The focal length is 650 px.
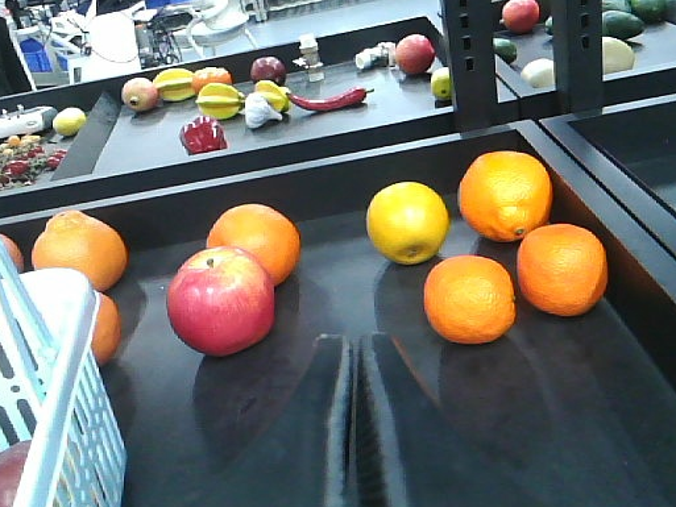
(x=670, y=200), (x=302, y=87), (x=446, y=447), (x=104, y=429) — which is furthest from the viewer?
(x=302, y=87)

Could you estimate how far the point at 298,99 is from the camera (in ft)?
4.00

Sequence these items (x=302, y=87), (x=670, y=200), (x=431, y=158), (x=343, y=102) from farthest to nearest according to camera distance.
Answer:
(x=302, y=87) → (x=343, y=102) → (x=431, y=158) → (x=670, y=200)

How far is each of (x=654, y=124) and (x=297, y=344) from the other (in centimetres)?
50.2

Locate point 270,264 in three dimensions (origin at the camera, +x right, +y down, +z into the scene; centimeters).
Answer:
(-6.6, 1.1, 65.3)

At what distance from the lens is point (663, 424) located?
437 millimetres

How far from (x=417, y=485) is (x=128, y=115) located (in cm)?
154.8

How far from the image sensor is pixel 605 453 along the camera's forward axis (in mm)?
426

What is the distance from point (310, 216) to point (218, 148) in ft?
1.04

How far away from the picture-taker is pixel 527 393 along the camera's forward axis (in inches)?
19.16

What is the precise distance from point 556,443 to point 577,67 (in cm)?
49.4

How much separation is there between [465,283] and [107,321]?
0.33 metres

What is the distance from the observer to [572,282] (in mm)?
519

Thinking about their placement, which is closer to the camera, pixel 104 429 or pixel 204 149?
pixel 104 429

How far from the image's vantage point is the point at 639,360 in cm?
49.3

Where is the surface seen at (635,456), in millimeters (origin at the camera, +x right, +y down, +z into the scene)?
(190, 129, 420)

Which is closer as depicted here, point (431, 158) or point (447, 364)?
point (447, 364)

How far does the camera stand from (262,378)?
1.845ft

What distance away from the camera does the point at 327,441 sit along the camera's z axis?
8.2 cm

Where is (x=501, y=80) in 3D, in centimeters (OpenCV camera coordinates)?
(24.5, -25.8, 95.6)

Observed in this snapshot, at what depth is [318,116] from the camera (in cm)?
121.5

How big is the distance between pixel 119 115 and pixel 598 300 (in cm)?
125.3

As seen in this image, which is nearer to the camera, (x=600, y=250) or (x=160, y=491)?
(x=160, y=491)
